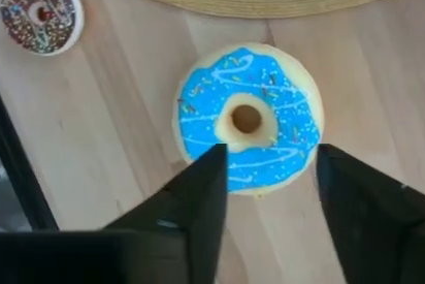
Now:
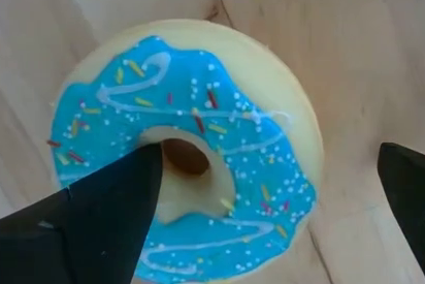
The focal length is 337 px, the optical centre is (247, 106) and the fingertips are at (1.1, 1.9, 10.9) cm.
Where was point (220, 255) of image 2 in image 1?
[267, 169]
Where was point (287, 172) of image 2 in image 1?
[306, 120]
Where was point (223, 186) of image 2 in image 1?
[271, 130]
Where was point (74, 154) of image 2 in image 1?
[191, 106]
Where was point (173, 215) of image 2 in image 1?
[240, 149]
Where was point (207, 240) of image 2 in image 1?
[260, 160]
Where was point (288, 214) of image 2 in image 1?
[305, 143]
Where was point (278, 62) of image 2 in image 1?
[303, 68]
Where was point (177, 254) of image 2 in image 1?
[243, 170]
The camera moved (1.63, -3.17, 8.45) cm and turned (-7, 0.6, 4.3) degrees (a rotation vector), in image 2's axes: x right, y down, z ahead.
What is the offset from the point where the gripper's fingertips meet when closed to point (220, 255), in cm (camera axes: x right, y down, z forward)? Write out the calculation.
Match in image 1: (267, 169)
Lens distortion: small
Without the rotation = (267, 169) rotated by (7, -0.6, -4.3) degrees = (266, 126)
Shift in y = 126 - 255 = -129 px
Pixels from centre = 126 - 106 = 20 px
Depth = (focal length * move down - pixels from centre * move ahead) / shift = (337 * (-3.17) - 20 * 8.45) / (-129) = (-1068.29 - 169) / (-129) = -1237.29 / (-129) = 9.6 cm
Right of the camera = (x - centre x) * depth / focal length = (220 - 247) * 9.6 / 337 = -0.8 cm
Down from the camera = (y - centre y) * depth / focal length = (255 - 106) * 9.6 / 337 = 4.2 cm
Offset = (right, down, depth) - fingertips = (-0.8, 4.2, 9.6) - (1.1, 1.9, 10.9) = (-1.9, 2.3, -1.3) cm
Would closing now pinch that exact spot? no
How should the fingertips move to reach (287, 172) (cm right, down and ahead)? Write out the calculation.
Match in image 1: (306, 120)
Lens distortion: small
Without the rotation = (306, 120) rotated by (7, -0.6, -4.3) degrees = (302, 74)
Shift in y = 74 - 172 = -98 px
Pixels from centre = 74 - 106 = -32 px
Depth = (focal length * move down - pixels from centre * move ahead) / shift = (337 * (-3.17) - (-32) * 8.45) / (-98) = (-1068.29 - (-270.4)) / (-98) = -797.89 / (-98) = 8.1 cm
Right of the camera = (x - centre x) * depth / focal length = (287 - 247) * 8.1 / 337 = 1.0 cm
Down from the camera = (y - centre y) * depth / focal length = (172 - 106) * 8.1 / 337 = 1.6 cm
Offset = (right, down, depth) - fingertips = (1.0, 1.6, 8.1) - (1.1, 1.9, 10.9) = (-0.1, -0.3, -2.8) cm
Would closing now pinch that exact spot? maybe
